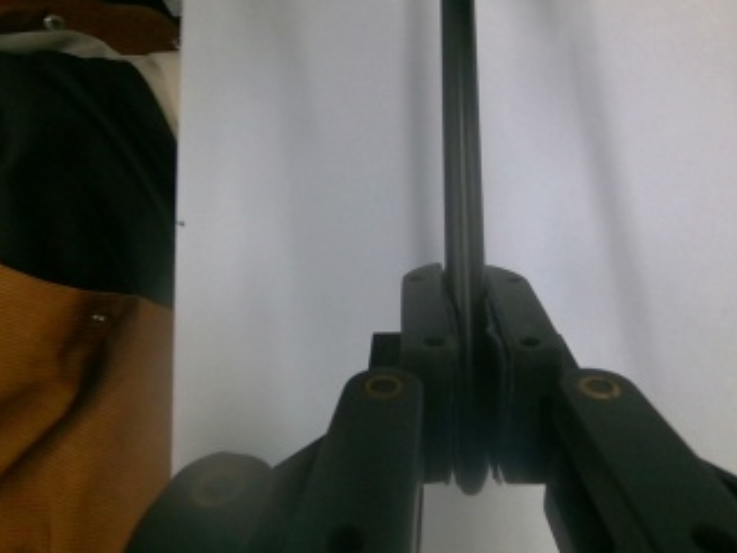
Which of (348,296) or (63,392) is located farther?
(63,392)

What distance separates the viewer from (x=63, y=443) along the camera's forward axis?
24.4 centimetres

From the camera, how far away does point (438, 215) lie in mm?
168

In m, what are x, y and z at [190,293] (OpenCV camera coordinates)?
(-0.063, 0.006, 0.185)

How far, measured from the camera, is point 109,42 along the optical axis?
1.267ft

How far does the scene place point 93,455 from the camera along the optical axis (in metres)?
0.245

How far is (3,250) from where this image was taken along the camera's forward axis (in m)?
0.230

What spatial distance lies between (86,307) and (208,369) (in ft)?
0.295

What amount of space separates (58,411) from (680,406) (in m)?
0.252

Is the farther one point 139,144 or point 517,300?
point 139,144

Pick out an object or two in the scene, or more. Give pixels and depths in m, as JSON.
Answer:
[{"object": "black handle", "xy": [459, 173], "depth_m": 0.087}]

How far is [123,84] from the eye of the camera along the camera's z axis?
1.059ft

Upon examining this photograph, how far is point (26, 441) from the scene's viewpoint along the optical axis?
234 millimetres

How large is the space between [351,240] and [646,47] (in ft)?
0.394

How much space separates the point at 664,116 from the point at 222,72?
0.161 meters

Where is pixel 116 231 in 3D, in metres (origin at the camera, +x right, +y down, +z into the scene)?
(-0.129, -0.023, 0.270)

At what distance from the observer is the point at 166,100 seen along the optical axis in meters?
0.320
